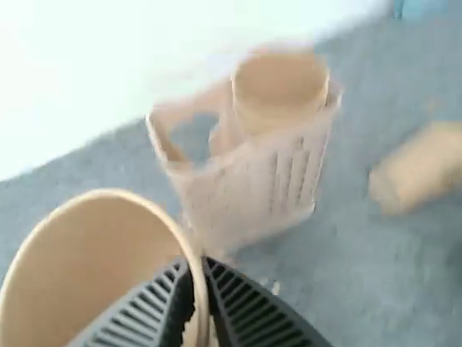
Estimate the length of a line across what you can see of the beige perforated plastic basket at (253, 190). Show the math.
Real size ≈ 14.2 cm
Edge pixels: (173, 186), (329, 127)
Apparent size = √((329 - 173)² + (186 - 127)²) = 167 px
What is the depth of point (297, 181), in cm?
38.4
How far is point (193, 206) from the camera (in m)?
0.35
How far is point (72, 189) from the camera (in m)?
0.45
